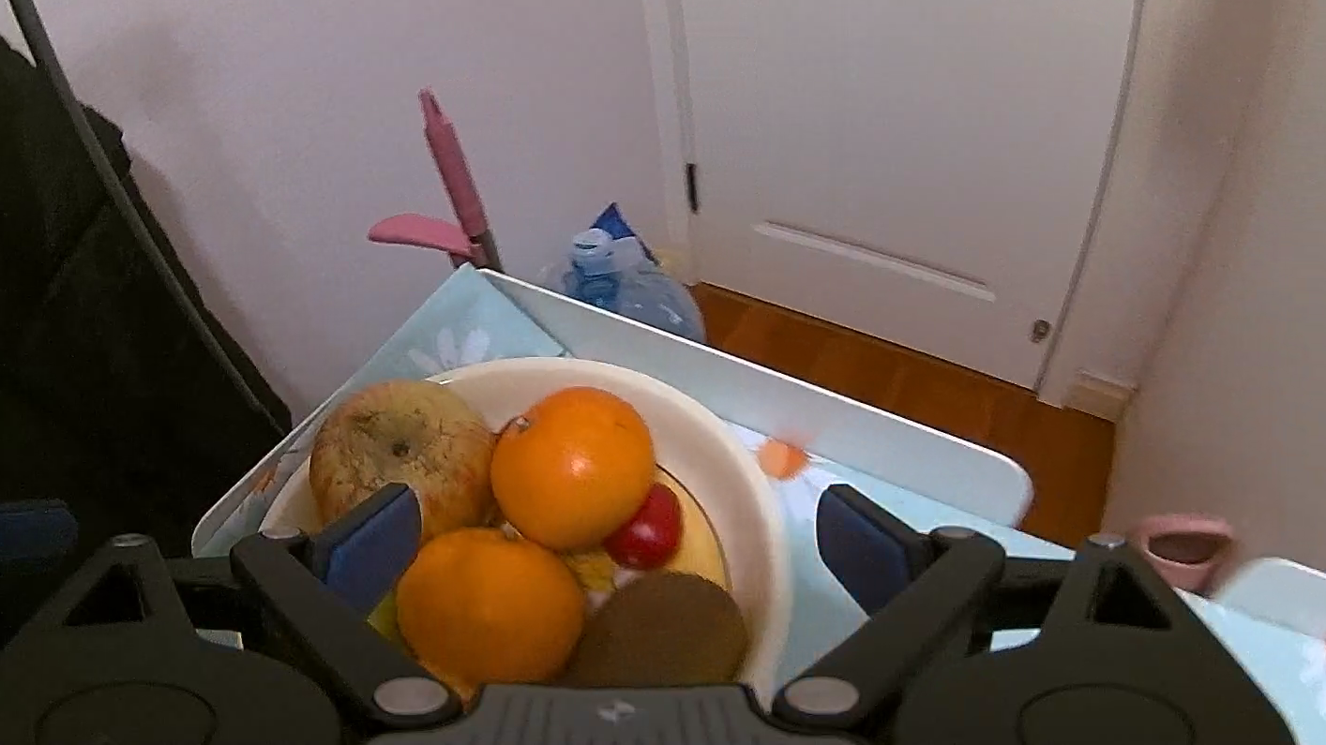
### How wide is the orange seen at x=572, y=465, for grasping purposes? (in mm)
57 millimeters wide.

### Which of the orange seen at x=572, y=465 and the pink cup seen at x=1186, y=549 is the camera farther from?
The pink cup is more distant.

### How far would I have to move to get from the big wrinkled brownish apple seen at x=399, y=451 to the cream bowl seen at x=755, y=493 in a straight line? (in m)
About 0.125 meters, straight-line.

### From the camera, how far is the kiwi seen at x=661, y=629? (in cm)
Roughly 19.8 centimeters.

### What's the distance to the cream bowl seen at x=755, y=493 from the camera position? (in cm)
About 23.8 centimeters.

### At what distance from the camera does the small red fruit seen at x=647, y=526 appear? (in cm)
I'd estimate 24.0 centimeters.

